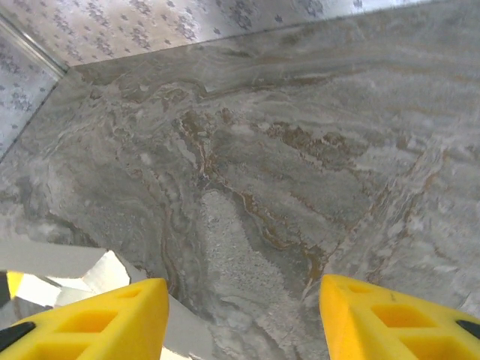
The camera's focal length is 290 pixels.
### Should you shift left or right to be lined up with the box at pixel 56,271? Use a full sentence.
The box at pixel 56,271 lies to the gripper's left.

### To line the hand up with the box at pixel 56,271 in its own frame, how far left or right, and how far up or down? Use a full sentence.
In gripper coordinates, pointing the fingers straight at the box at pixel 56,271 calls for a shift of 127 mm left and 69 mm down.

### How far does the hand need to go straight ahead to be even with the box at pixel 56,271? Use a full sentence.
The axial distance from the jaws to the box at pixel 56,271 is 84 mm.

